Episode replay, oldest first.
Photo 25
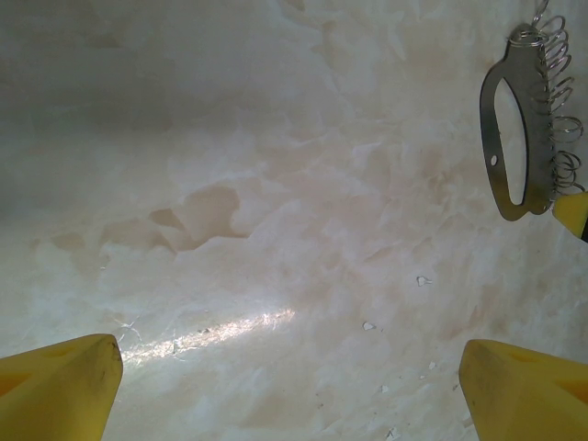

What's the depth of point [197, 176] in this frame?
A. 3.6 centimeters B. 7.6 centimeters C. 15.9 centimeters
C. 15.9 centimeters
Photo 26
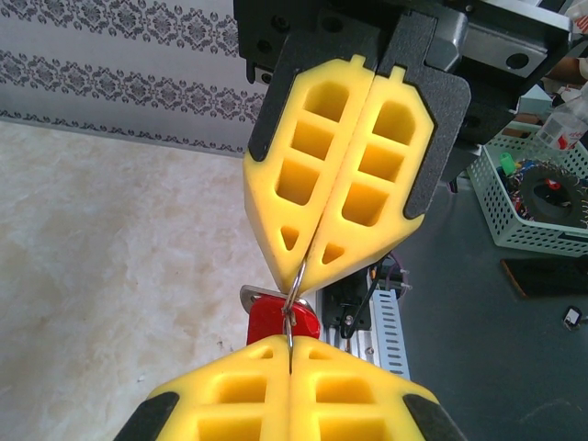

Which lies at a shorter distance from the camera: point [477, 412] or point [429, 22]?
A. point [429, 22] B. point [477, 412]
A. point [429, 22]
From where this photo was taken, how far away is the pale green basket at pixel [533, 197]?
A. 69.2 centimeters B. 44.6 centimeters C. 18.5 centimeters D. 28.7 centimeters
A. 69.2 centimeters
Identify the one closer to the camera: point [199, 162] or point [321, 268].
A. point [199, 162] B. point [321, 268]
B. point [321, 268]
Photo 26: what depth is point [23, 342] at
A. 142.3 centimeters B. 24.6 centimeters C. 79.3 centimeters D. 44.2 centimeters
D. 44.2 centimeters
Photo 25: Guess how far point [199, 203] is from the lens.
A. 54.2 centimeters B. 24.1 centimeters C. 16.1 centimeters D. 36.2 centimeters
C. 16.1 centimeters
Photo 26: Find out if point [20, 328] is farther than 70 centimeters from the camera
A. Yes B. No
B. No
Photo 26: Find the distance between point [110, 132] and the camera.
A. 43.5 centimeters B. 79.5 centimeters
B. 79.5 centimeters
